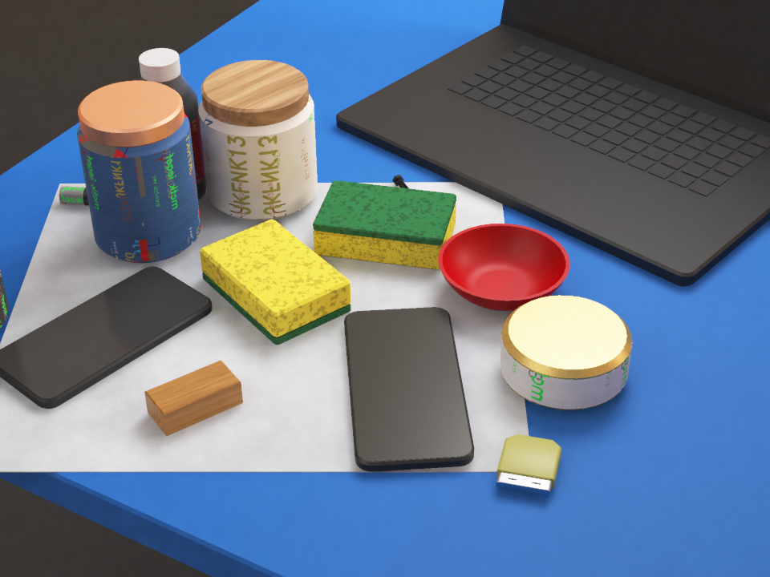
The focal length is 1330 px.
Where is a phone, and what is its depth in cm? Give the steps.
Location: (100, 336)
Edges: (13, 386), (189, 286)
Size in pixels = √((189 - 13)² + (386 - 286)²) = 202 px
Real size ≈ 14.7 cm
Distance from the camera = focal length × real size / size in pixels = 1330 × 14.7 / 202 = 96.8 cm
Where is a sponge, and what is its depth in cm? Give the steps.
Location: (384, 223)
Edges: (317, 216), (452, 232)
Size in pixels = √((452 - 317)² + (232 - 216)²) = 136 px
Real size ≈ 10.1 cm
Distance from the camera = focal length × real size / size in pixels = 1330 × 10.1 / 136 = 98.8 cm
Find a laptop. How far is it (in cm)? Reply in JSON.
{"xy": [601, 123], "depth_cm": 113.0}
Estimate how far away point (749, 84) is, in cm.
113.2
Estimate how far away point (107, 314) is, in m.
0.933
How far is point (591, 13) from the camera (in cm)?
121.5
